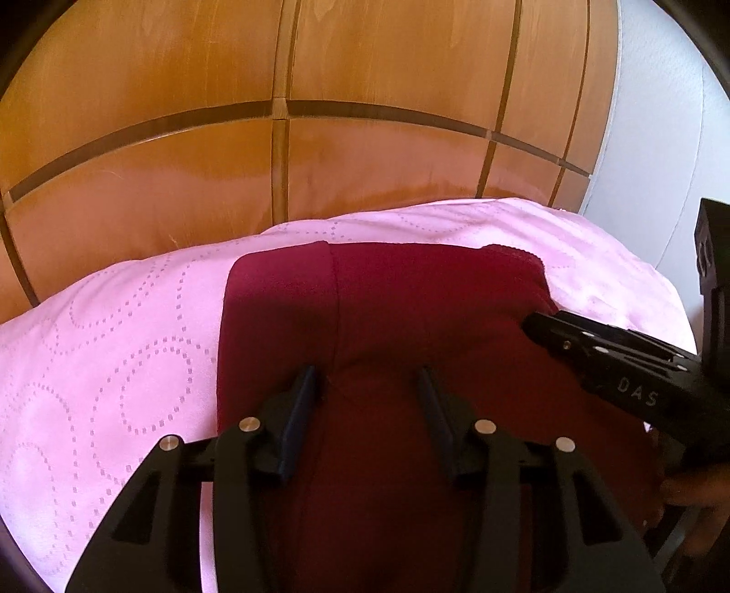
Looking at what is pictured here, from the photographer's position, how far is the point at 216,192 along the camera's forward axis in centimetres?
27.8

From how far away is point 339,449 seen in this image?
0.10m

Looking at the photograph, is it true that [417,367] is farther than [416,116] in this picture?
No

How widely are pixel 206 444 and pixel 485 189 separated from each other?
58.7cm

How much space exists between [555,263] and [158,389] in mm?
461

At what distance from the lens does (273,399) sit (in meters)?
0.09

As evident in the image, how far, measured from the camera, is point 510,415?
11.1 cm

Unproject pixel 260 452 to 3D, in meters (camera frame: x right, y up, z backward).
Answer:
(-0.030, -0.043, -0.070)

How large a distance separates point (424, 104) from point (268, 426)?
0.42 meters

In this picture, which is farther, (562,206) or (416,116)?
(562,206)

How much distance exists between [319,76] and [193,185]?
0.19 metres

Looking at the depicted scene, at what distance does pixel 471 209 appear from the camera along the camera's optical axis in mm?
422

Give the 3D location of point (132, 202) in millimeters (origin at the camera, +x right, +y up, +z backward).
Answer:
(-263, 115, -221)

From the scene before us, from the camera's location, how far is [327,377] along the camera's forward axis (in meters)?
0.12

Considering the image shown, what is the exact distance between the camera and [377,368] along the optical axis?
12.4cm

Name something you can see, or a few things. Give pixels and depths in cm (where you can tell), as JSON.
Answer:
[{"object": "wooden headboard", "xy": [365, 160], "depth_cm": 34.7}, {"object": "pink quilted bedspread", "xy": [114, 347]}]

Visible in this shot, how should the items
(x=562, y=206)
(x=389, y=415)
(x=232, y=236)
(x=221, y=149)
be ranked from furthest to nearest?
(x=562, y=206)
(x=232, y=236)
(x=221, y=149)
(x=389, y=415)

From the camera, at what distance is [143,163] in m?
0.20
